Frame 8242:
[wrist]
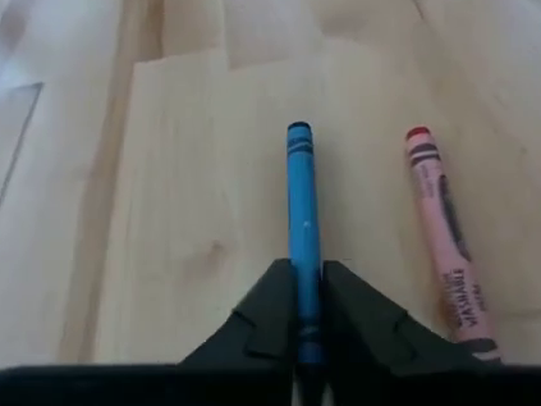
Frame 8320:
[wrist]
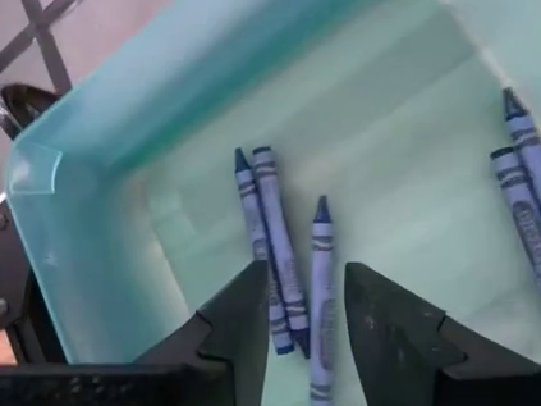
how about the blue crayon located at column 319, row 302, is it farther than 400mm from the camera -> no
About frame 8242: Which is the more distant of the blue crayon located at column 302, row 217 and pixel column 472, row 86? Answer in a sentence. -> It would be pixel column 472, row 86.
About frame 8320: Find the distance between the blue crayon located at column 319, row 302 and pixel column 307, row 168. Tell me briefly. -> Best guess: 58mm.
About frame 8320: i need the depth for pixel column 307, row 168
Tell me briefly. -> Roughly 183mm.
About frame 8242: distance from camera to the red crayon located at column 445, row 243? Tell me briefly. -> Looks like 108mm.
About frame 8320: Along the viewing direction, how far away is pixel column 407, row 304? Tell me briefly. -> Estimated at 79mm.
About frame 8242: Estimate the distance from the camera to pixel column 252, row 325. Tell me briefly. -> About 69mm.
